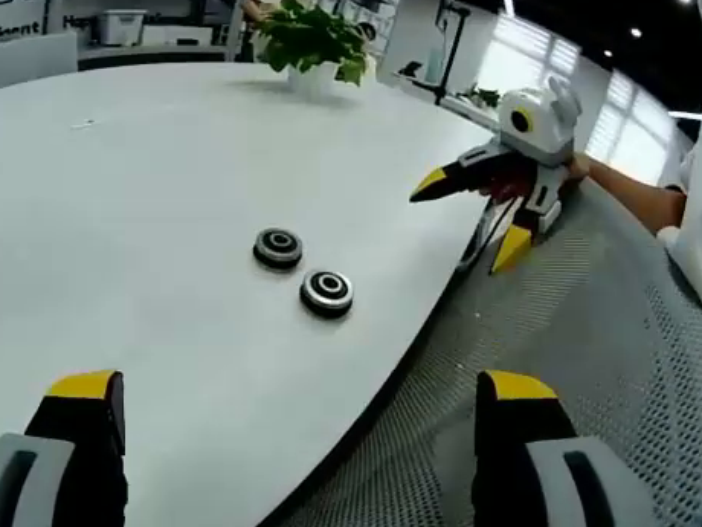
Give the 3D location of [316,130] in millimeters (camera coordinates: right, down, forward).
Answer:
(-67, -271, 619)

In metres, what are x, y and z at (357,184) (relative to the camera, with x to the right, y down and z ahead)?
(0.011, -0.118, 0.473)

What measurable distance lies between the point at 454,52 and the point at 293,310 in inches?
92.65

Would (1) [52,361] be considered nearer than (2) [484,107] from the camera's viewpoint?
Yes

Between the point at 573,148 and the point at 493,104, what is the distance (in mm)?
4460

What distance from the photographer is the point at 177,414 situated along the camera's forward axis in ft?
0.52

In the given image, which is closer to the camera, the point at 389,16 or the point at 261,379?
the point at 261,379

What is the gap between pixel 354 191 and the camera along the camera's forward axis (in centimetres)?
44.8

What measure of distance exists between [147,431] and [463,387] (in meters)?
0.20

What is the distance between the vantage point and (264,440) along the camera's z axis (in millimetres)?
167

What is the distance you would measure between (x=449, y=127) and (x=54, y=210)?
1.28 meters

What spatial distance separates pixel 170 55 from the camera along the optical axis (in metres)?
1.93

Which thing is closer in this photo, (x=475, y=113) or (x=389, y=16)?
(x=475, y=113)

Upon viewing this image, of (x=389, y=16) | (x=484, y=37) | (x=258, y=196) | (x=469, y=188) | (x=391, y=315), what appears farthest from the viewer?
(x=484, y=37)

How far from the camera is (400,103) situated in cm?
129.6

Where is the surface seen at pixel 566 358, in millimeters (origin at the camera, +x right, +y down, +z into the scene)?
(129, 59, 155)

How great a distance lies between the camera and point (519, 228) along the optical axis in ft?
0.85

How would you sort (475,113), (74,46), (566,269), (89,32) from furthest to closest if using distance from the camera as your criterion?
(475,113)
(89,32)
(74,46)
(566,269)

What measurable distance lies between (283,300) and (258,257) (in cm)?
4.6

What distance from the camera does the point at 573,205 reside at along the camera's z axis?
11.20 inches

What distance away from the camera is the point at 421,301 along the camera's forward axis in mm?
311

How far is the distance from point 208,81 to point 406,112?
28.99 inches

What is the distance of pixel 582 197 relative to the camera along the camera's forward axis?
279 millimetres
